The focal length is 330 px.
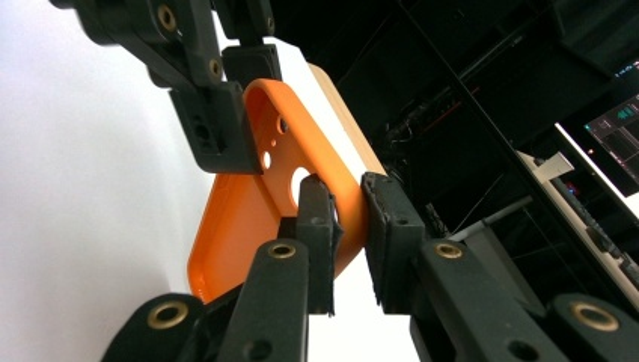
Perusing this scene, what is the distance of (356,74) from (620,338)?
5.391ft

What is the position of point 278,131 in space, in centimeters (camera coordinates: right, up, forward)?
(-1.5, 1.8, 12.3)

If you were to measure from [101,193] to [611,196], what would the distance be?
65.68 inches

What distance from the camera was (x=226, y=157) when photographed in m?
0.107

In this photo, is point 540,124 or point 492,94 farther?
point 492,94

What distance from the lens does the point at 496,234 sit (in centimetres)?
184.3

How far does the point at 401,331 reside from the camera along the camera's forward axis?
351 mm

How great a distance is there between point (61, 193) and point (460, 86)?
3.780 feet

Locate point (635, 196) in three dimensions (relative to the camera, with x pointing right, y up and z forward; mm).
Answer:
(1198, -58, 1227)

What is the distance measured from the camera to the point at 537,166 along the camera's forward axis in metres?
1.185

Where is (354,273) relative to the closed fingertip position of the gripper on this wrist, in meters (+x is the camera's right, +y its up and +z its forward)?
(0.031, -0.092, 0.244)

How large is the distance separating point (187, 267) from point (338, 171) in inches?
6.62

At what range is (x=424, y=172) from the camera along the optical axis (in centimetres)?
188.5

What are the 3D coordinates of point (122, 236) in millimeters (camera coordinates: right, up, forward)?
(-135, -38, 224)

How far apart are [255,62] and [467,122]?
74.67 inches

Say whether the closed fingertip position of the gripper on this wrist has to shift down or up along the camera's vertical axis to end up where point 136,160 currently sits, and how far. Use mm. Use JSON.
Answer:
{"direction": "up", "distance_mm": 25}

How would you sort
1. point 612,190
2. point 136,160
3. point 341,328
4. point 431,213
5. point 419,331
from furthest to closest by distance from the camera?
point 431,213 → point 612,190 → point 341,328 → point 136,160 → point 419,331

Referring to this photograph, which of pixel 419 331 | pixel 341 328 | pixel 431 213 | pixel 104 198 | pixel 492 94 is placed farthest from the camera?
pixel 431 213

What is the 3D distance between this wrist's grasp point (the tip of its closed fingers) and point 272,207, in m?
0.034

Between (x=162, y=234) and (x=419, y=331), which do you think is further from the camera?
(x=162, y=234)

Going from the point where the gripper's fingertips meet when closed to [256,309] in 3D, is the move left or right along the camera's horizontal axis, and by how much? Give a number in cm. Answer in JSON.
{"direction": "left", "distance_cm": 1.9}

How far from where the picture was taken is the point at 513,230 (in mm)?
1789

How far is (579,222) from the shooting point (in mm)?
1114

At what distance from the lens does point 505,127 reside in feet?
5.041

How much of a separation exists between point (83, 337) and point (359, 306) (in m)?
0.233

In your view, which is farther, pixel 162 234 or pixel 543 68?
pixel 543 68

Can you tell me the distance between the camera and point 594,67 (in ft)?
4.365
